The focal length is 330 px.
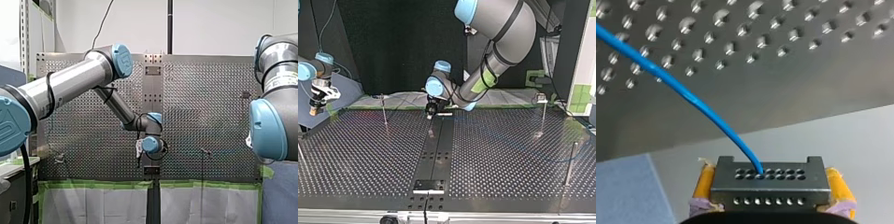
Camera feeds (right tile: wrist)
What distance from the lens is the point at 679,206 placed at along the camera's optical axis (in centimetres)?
47.2

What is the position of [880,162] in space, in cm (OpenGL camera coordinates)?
(19.1, -7.1, -45.0)

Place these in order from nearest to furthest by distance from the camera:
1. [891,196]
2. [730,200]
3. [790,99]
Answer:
[730,200] → [790,99] → [891,196]

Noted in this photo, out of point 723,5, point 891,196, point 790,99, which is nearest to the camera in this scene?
point 723,5

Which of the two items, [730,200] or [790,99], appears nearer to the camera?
[730,200]

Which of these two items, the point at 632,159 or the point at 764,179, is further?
the point at 632,159

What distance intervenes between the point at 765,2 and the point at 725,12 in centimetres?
2.3

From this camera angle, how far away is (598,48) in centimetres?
20.1

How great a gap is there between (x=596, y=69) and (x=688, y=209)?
0.311 meters

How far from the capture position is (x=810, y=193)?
0.108 m

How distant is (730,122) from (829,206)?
14.5cm

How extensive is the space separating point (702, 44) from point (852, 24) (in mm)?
89

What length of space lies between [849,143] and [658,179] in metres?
0.261

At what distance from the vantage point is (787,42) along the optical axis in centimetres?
20.0

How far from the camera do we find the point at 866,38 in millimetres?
200

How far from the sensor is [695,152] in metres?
0.444

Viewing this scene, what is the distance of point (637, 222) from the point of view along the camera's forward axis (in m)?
0.470

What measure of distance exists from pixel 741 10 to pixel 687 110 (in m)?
0.085

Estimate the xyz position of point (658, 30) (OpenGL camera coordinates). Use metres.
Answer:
(-0.049, 0.046, -0.194)

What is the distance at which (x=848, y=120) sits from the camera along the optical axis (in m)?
0.395

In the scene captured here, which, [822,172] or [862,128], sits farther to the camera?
[862,128]

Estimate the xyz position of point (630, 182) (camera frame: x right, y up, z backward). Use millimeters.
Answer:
(-154, -96, -450)

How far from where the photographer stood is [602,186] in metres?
0.446
